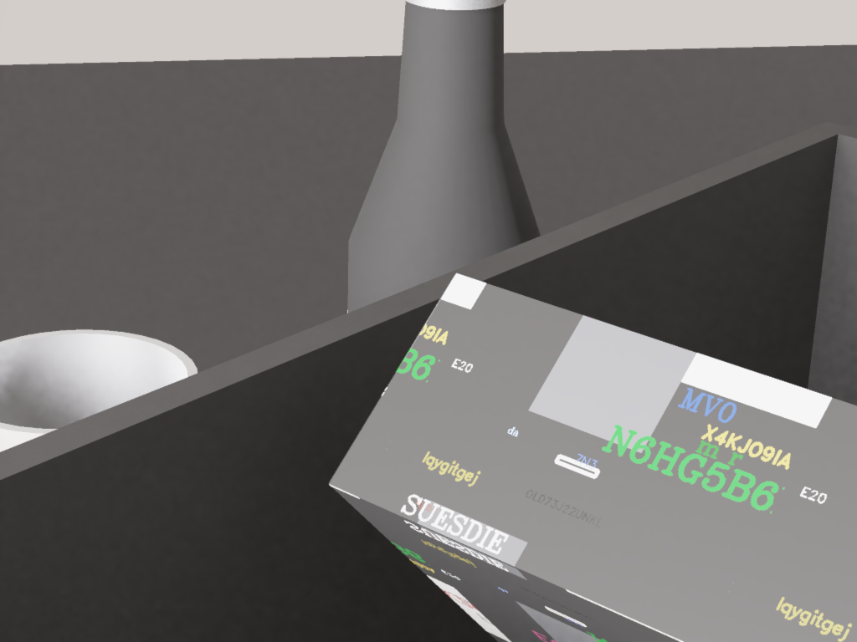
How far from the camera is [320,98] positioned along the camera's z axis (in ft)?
14.988

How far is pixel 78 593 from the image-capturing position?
1.193 feet

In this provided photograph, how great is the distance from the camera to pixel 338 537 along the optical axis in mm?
425

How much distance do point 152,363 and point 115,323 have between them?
2684 mm

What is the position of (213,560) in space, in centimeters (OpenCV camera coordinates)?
(-4.6, 5.2, 39.3)

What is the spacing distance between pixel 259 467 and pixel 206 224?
3.317 m

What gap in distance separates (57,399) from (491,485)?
245 millimetres

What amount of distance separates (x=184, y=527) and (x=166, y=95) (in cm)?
425.4

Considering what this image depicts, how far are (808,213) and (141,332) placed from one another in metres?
2.666

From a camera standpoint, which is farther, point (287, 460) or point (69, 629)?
point (287, 460)

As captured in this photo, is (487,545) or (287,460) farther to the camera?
(287,460)

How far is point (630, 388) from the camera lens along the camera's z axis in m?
0.343

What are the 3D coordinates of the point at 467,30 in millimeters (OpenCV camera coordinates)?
(11, -83, 518)

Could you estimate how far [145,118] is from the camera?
4.361m

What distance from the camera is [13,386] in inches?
21.52

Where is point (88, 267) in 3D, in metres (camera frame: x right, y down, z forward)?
(-0.645, -0.102, 3.440)

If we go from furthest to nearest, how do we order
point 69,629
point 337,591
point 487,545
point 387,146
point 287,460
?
point 387,146
point 337,591
point 287,460
point 69,629
point 487,545

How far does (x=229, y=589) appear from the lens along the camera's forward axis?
1.311 feet

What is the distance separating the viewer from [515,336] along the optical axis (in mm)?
361

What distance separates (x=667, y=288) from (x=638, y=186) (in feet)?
11.505

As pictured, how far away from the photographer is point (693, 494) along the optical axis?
1.070ft

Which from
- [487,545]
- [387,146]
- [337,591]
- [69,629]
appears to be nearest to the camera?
[487,545]

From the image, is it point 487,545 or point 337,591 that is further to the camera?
point 337,591
